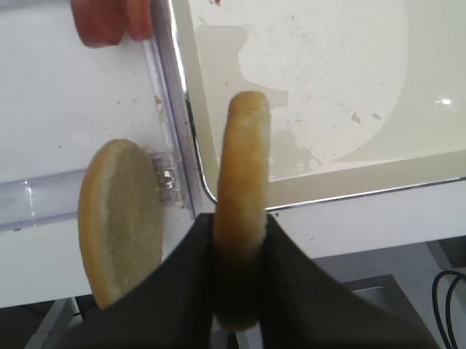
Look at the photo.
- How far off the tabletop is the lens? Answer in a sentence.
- The camera is at 23.5cm.
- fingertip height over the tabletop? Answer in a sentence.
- The tips are 13.0cm up.
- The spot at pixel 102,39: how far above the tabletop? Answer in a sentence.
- Its height is 4.2cm.
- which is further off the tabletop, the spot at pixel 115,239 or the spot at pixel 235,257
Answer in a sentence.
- It's the spot at pixel 235,257.
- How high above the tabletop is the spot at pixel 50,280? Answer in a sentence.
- It's 0.0cm up.
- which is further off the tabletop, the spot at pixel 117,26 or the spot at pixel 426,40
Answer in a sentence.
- It's the spot at pixel 117,26.
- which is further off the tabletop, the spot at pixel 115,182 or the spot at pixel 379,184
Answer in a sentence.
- It's the spot at pixel 115,182.
